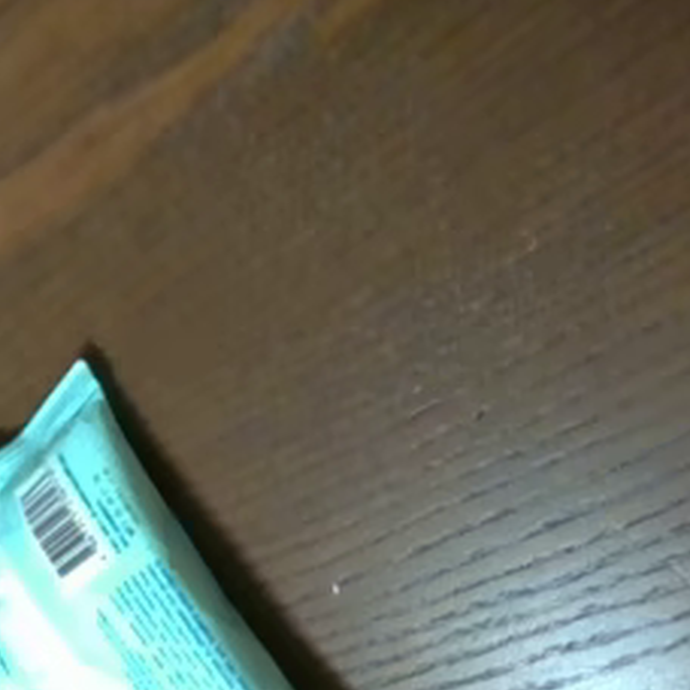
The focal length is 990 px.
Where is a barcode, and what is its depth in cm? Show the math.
Location: (68, 543)
Opposite edges: (32, 481), (80, 566)
Apparent size = √((80 − 32)² + (566 − 481)²) = 98 px
Real size ≈ 2.4 cm
Distance = focal length × real size / apparent size = 990 × 2.4 / 98 = 24.2 cm
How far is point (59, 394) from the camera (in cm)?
23.8
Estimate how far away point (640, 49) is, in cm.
16.8
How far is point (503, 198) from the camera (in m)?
0.18
